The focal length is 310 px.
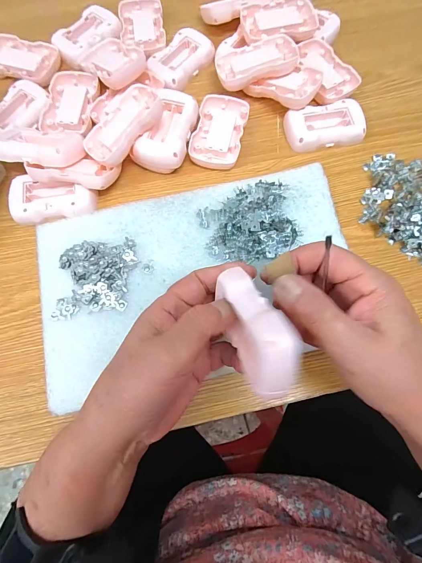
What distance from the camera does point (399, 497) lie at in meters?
0.223

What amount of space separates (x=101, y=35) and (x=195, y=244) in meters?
0.306

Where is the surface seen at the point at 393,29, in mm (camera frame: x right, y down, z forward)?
(244, -336, 410)

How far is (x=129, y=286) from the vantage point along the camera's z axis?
0.969 ft

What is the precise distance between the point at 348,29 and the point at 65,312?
49.6 cm

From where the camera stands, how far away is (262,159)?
1.139ft

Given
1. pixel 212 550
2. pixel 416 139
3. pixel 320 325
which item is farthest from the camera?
pixel 416 139

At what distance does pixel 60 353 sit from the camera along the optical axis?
10.94 inches

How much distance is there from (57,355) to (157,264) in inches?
4.85

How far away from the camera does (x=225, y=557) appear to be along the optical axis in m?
0.251

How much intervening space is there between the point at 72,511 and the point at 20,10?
60.2 centimetres

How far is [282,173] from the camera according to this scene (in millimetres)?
330

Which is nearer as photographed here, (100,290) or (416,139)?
(100,290)

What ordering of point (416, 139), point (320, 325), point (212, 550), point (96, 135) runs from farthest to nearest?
point (416, 139), point (96, 135), point (212, 550), point (320, 325)

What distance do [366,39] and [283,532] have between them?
570 millimetres

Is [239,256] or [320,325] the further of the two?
[239,256]

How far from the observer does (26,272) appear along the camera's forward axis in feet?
1.016

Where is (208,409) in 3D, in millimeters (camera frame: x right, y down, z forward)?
(-2, 115, 276)

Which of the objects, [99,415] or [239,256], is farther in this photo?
[239,256]

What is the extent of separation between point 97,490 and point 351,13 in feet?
1.970

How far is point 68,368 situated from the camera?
0.274 meters

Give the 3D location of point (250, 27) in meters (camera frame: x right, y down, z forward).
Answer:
(0.048, -0.304, 0.369)

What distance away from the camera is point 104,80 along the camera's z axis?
0.344 meters
